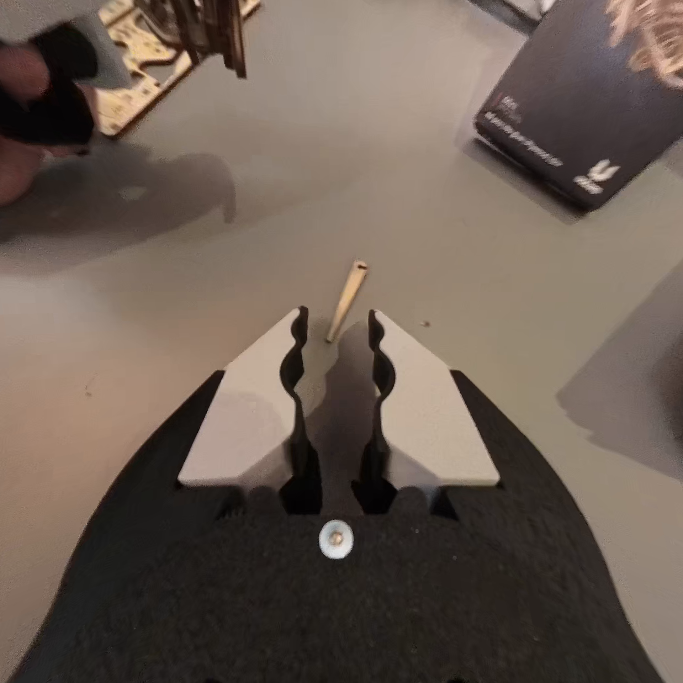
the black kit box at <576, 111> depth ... 15.6 centimetres
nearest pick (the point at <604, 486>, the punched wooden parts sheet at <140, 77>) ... the point at <604, 486>
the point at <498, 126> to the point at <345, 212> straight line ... 10.6 centimetres
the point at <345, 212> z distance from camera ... 18.3 centimetres
